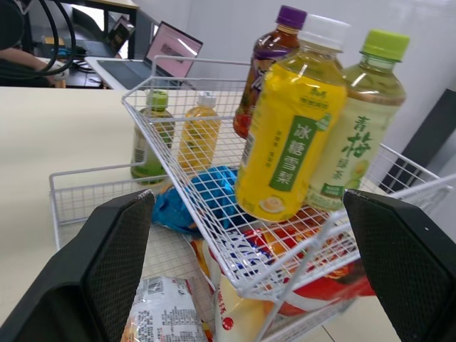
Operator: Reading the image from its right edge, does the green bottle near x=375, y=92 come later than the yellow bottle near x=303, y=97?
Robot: no
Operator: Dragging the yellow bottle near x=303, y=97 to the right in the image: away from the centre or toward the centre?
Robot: away from the centre
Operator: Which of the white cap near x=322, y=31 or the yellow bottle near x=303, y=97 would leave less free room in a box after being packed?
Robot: the yellow bottle
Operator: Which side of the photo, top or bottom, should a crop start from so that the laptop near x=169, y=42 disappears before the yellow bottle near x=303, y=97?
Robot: top
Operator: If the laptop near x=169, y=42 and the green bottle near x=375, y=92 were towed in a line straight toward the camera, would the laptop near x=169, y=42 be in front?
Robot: no
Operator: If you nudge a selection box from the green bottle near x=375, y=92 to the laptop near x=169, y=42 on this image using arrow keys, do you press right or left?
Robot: left
